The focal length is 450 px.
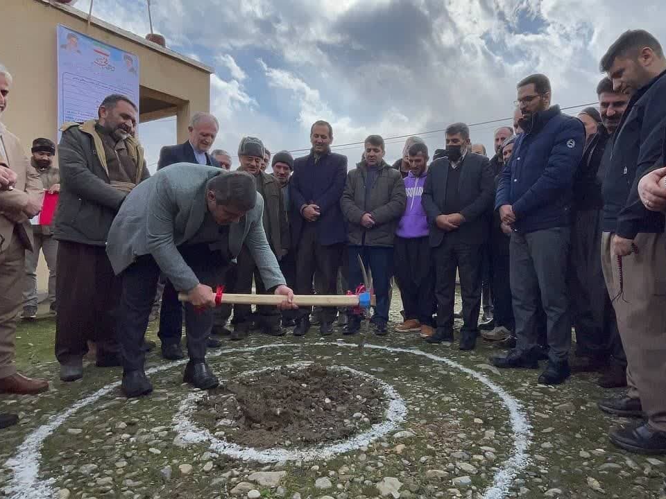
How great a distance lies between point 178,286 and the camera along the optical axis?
10.9ft

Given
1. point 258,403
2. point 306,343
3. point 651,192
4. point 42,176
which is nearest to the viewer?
point 651,192

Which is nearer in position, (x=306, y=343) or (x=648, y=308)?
(x=648, y=308)

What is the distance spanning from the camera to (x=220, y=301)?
330 centimetres

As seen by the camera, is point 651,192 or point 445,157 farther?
point 445,157

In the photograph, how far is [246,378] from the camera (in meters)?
3.88

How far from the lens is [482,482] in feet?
7.41

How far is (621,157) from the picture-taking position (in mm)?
2846

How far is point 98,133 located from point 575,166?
13.9 feet

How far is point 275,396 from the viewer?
3.33 meters

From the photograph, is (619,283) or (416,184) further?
(416,184)

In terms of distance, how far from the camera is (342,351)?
15.8 ft

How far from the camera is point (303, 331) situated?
219 inches

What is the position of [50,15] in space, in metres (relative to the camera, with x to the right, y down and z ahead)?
(-4.84, -4.05, 8.20)

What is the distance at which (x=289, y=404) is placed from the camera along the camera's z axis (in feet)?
10.6

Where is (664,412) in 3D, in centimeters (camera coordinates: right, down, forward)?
(190, 94, 242)

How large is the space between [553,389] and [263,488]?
2.46 meters

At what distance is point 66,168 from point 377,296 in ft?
11.2

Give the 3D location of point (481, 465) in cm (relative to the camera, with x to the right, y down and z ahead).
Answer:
(83, 119, 242)

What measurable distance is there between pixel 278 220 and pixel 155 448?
3.33m

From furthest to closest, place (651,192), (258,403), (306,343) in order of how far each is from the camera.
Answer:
(306,343)
(258,403)
(651,192)

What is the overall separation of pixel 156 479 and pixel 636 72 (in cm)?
380

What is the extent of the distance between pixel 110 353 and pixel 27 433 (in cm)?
139
